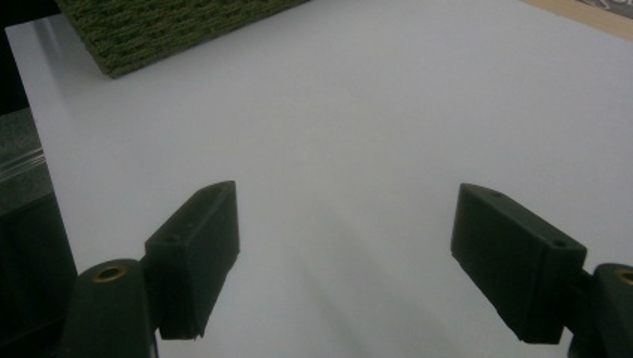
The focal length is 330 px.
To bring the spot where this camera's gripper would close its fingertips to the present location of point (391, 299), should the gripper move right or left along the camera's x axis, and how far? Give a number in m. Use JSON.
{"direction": "right", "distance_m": 0.034}

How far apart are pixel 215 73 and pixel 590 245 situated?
0.324 meters

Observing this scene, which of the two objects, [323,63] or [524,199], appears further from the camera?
[323,63]

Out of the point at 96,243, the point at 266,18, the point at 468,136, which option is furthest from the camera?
the point at 266,18

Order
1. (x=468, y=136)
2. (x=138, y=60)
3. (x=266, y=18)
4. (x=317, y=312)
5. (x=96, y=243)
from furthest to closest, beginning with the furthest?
(x=266, y=18)
(x=138, y=60)
(x=468, y=136)
(x=96, y=243)
(x=317, y=312)

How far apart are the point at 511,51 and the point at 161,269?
14.28 inches

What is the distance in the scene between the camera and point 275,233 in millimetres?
210

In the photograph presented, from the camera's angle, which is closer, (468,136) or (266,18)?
(468,136)

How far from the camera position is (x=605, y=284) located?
6.1 centimetres

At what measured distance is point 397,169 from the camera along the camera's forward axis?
0.236 meters

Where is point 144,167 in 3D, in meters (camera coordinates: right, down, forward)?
(-0.133, -0.009, 0.251)

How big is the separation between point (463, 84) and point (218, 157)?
0.221m

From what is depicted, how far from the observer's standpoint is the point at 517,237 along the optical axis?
2.86 inches

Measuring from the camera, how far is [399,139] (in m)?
0.253

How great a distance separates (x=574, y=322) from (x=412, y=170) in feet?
0.565

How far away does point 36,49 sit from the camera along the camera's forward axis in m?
0.361

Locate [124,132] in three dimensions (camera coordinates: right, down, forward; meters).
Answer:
(-0.164, -0.040, 0.276)

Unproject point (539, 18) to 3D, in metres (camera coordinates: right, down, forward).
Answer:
(0.241, -0.173, 0.347)

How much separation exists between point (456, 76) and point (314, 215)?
0.192 metres

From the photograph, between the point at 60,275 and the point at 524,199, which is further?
the point at 60,275

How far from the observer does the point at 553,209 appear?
20.8cm

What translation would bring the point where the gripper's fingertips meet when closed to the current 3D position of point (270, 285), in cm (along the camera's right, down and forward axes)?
(-3.5, 5.6, 7.7)

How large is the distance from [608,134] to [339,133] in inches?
7.97

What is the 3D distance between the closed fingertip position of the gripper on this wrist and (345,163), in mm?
131

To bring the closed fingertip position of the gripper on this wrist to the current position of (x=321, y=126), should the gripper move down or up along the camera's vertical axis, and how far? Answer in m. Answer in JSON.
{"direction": "up", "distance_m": 0.050}

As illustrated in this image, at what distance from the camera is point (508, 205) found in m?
0.081

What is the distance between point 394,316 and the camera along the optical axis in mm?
175
